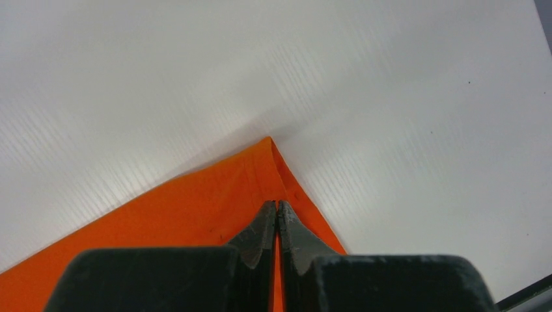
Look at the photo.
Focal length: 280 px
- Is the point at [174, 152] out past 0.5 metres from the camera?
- Nope
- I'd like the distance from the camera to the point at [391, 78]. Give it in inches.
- Around 8.7 inches
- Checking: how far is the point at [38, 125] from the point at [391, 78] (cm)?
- Around 27.3 centimetres
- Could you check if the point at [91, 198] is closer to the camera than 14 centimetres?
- Nope
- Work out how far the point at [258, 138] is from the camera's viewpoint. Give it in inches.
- Around 8.8 inches
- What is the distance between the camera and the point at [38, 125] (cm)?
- Around 21.0 centimetres
